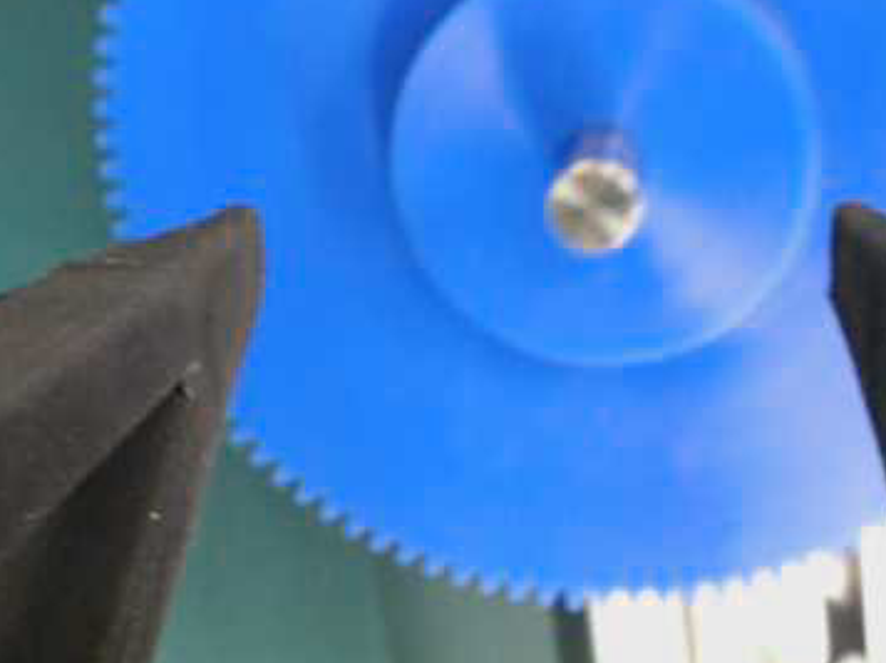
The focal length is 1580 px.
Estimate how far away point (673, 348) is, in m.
0.224
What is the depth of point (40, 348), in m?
0.117
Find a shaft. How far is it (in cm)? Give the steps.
Pixel: (594, 197)
Opposite edges: (595, 135), (595, 254)
Apparent size = 254 - 135 = 119 px
Real size ~ 1.6 cm
Distance = focal length * real size / apparent size = 1580 * 1.6 / 119 = 21.2 cm
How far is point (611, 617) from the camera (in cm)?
28.8
